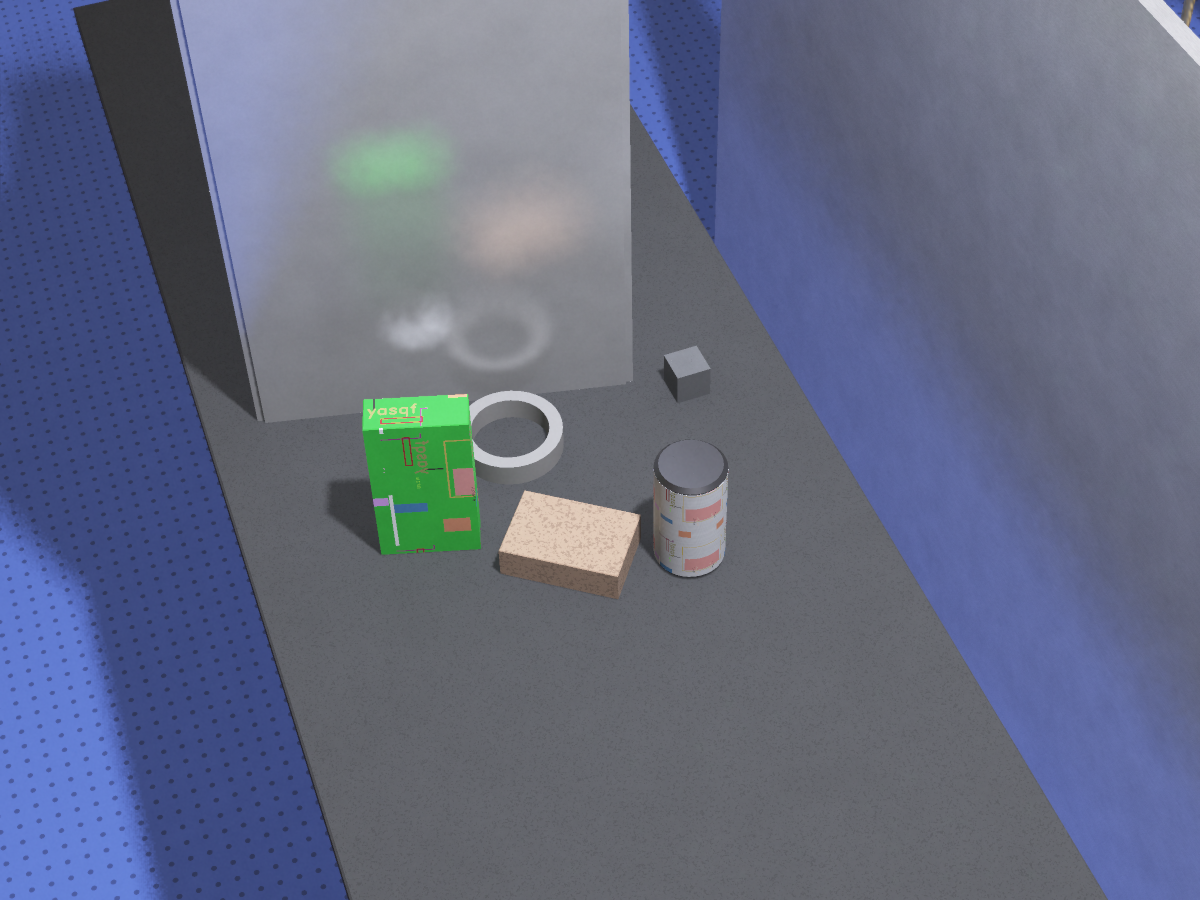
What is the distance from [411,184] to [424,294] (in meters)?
0.133

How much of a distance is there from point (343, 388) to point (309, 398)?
0.116 ft

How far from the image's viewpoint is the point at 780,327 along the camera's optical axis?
9.749 feet

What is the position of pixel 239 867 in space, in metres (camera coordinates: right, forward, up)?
(-0.454, 2.558, -0.526)

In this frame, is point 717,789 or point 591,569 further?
point 591,569

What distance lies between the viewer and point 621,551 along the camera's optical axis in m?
1.839

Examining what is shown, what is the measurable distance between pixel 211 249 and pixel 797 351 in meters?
1.027

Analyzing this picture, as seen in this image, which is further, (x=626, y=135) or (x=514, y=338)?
(x=514, y=338)

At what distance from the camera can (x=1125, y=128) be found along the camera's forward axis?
6.131 feet

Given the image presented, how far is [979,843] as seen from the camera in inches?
65.50

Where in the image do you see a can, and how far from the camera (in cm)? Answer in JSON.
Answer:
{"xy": [690, 507], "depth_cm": 178.3}

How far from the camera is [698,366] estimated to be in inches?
78.55

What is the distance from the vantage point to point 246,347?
1.931m

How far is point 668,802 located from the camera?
1696 mm

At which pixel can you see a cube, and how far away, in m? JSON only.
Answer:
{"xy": [687, 374], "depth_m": 1.988}

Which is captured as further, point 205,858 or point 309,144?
point 205,858

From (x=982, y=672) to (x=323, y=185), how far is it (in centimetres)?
117.9

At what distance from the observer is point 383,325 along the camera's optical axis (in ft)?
6.328

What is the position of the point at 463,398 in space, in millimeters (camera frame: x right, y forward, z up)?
(-120, 1784, 45)
